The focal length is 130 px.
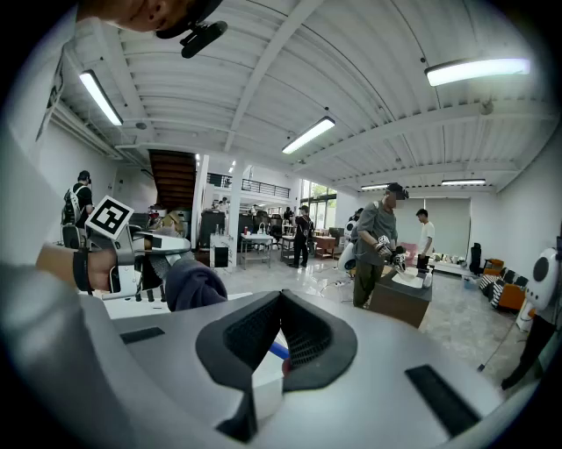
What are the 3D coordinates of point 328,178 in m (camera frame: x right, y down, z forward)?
(1.688, -1.703, 4.448)

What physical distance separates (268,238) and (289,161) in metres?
2.196

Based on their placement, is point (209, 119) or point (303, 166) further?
point (303, 166)

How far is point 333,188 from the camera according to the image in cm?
461.1

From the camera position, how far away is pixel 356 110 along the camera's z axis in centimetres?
139.7

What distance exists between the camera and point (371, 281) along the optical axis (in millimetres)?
1342

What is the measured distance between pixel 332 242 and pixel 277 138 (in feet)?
11.941

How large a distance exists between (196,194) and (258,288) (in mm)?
2557

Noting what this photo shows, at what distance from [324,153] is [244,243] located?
282.5 centimetres

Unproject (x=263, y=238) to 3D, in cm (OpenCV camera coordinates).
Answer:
(-42.5, 31.2, 319.4)

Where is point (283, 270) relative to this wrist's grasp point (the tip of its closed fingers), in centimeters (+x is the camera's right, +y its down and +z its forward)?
(5.0, 103.8, 306.3)

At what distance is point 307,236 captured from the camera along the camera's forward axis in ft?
11.113

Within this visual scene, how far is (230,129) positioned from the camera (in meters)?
1.976

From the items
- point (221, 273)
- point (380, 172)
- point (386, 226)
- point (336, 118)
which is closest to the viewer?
point (386, 226)

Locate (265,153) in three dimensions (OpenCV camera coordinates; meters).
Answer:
(-0.396, -1.840, 3.086)

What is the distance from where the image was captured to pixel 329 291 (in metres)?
2.192

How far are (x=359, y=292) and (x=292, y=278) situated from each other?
1.570 metres

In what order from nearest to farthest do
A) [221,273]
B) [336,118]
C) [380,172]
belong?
[336,118], [221,273], [380,172]

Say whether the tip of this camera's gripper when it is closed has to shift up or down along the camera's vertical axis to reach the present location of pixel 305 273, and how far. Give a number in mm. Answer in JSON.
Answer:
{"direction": "down", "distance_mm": 1080}

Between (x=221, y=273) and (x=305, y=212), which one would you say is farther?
(x=305, y=212)

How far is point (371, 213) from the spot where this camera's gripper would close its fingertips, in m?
1.515

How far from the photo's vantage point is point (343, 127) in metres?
1.829

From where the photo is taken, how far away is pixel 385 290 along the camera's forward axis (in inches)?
33.17

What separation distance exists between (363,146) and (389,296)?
273.1cm

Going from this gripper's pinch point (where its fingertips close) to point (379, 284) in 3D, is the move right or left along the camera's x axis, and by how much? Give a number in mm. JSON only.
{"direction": "right", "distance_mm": 817}

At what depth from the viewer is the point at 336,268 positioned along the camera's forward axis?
3.437 m

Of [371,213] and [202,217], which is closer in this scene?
[371,213]
